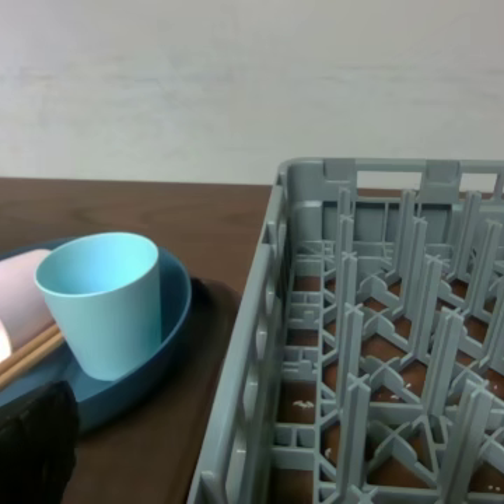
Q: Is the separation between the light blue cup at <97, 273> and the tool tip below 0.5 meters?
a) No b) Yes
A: b) Yes
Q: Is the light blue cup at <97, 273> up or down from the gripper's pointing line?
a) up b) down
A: b) down
